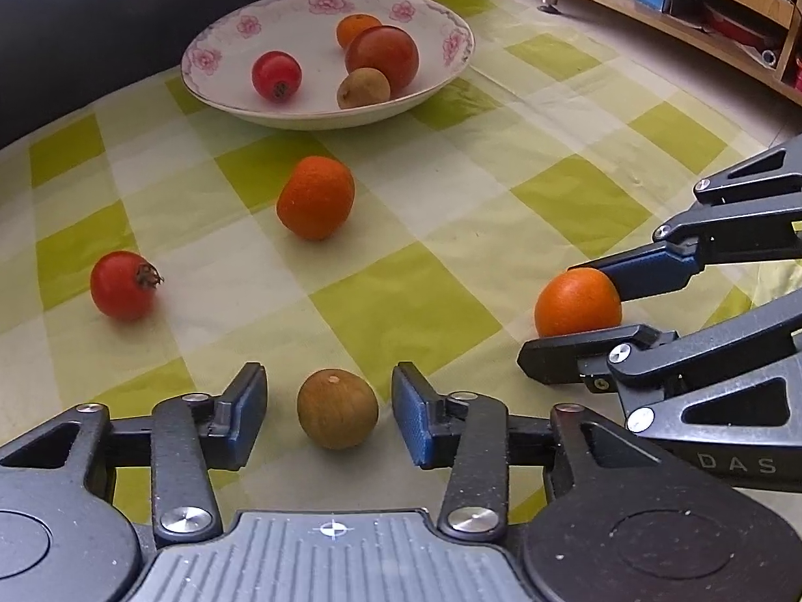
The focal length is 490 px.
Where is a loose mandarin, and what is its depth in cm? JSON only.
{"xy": [315, 197], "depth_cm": 19.7}
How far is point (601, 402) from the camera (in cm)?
15.1
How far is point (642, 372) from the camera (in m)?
0.103
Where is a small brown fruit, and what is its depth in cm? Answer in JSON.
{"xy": [337, 409], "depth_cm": 13.4}
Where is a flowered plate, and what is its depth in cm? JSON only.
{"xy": [217, 71], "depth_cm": 29.3}
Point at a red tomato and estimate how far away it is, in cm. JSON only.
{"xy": [122, 284], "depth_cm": 17.8}
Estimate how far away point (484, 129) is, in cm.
25.7
